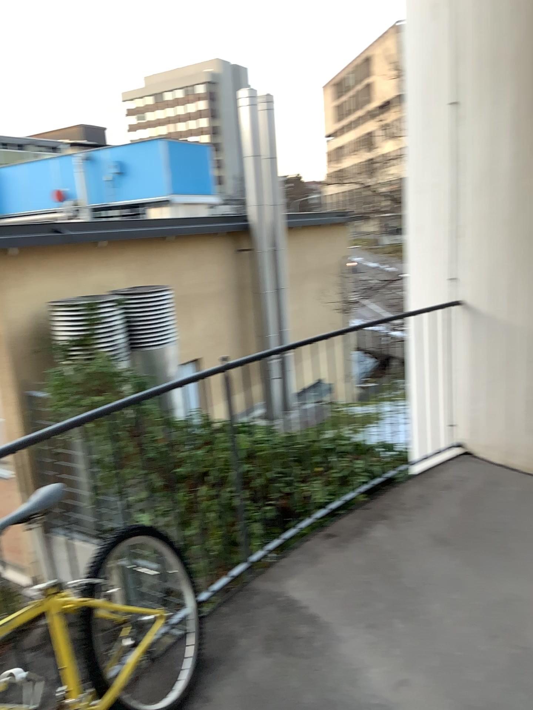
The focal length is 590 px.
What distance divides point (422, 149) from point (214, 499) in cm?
273

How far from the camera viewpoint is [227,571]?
264cm

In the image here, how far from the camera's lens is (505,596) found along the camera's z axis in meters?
2.46

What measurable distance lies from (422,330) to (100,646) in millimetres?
3092

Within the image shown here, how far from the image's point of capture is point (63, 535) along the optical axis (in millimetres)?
1866

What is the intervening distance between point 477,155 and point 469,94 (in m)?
0.36

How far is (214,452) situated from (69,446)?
76cm

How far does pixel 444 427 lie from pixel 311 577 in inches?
73.0

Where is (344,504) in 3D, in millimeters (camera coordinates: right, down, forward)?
(437, 874, 3262)

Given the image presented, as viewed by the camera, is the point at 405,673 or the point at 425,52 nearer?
the point at 405,673

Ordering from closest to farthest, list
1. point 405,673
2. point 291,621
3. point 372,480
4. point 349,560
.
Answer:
point 405,673 → point 291,621 → point 349,560 → point 372,480

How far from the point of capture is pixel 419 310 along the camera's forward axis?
13.5 feet

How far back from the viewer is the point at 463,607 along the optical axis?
7.90 feet

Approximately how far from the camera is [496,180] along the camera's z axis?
3.40m

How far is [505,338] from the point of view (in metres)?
3.54

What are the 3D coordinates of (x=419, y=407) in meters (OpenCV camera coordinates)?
(1.13, 0.44, 4.31)

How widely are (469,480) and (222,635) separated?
1850 mm

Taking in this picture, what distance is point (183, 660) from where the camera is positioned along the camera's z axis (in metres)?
2.20

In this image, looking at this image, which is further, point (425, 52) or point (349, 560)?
point (425, 52)

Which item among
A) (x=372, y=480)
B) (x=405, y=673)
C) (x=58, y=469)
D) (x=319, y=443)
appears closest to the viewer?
(x=58, y=469)

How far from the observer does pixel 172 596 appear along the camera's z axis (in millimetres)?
2191

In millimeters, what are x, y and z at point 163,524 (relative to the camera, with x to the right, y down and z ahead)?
(-393, 685, 2275)

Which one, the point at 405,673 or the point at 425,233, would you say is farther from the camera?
the point at 425,233
